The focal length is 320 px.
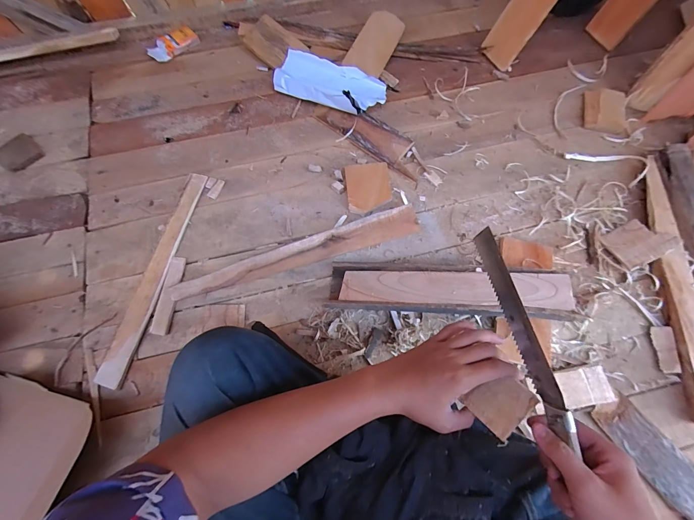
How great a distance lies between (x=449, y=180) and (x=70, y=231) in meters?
0.807

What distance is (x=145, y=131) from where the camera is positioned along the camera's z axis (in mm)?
718

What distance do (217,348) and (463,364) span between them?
27.8cm

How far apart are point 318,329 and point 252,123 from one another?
51.1 cm

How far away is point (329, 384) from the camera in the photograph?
34.6 cm

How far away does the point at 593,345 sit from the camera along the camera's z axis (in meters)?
0.574

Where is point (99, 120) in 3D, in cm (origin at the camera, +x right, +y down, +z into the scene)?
(-58.3, -32.9, 74.9)

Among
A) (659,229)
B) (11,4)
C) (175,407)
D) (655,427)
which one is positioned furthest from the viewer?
(11,4)

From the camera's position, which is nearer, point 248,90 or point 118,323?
point 118,323

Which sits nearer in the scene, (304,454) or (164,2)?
(304,454)

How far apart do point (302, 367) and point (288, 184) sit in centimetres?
43.4

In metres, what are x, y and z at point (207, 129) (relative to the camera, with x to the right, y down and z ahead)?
(-0.325, -0.305, 0.742)

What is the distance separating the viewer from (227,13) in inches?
31.90

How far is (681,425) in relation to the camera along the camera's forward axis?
20.78 inches

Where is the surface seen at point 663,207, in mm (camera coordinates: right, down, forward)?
(628, -105, 630)

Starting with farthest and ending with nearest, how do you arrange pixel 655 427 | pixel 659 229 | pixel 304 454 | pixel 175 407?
1. pixel 659 229
2. pixel 655 427
3. pixel 175 407
4. pixel 304 454

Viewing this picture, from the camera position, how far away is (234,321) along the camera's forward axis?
1.953 feet

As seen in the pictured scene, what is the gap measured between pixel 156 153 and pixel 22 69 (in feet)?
1.419

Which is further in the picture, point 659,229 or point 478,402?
point 659,229

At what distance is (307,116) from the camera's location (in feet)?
2.474

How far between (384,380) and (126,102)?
869mm

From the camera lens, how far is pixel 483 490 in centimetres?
35.5

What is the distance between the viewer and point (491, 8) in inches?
33.94
